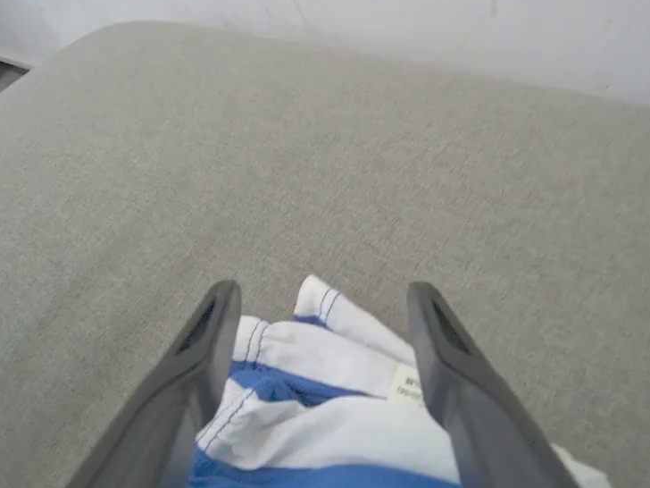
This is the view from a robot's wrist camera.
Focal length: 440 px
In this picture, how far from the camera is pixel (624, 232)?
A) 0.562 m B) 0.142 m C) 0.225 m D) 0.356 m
C
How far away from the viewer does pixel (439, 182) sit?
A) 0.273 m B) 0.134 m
A
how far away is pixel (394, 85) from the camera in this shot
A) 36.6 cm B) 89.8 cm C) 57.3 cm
A
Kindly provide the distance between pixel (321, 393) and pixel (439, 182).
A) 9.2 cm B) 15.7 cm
B
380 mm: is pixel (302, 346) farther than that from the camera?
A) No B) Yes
A
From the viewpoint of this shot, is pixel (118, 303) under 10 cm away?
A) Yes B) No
B
